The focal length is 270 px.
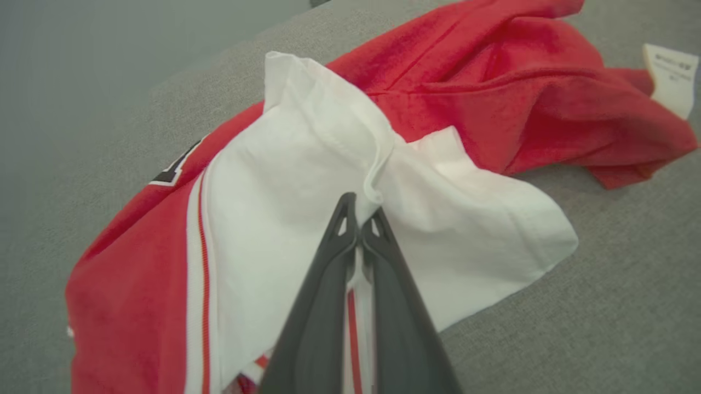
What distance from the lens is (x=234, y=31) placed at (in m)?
0.613

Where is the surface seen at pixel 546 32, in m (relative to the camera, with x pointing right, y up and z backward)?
(0.124, 0.098, -0.161)

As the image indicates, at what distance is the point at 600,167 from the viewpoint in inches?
6.02

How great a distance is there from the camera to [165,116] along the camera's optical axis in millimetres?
255

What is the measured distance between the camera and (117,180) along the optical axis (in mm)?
222

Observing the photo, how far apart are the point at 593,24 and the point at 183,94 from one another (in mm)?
386

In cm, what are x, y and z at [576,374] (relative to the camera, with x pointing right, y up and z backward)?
(11.0, -9.0, -12.1)

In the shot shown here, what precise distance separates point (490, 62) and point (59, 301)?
0.338 metres

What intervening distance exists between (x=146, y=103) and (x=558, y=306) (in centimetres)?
38.3

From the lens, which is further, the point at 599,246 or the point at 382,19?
the point at 382,19

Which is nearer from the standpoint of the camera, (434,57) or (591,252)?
(591,252)

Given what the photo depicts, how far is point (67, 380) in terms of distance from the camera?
0.490 ft

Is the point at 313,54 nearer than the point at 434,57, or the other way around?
the point at 434,57

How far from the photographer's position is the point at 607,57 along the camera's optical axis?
0.643ft

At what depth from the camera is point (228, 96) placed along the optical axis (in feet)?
0.824

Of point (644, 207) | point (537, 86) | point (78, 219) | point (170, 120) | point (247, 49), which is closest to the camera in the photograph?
point (537, 86)

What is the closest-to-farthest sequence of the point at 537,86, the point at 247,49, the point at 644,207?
the point at 537,86
the point at 644,207
the point at 247,49

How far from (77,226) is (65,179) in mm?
70

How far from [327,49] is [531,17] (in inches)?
6.67

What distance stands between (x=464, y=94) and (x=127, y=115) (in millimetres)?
322

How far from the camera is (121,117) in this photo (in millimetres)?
272

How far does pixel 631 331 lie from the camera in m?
0.124

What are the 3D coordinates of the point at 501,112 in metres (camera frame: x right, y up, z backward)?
(0.077, 0.038, -0.133)
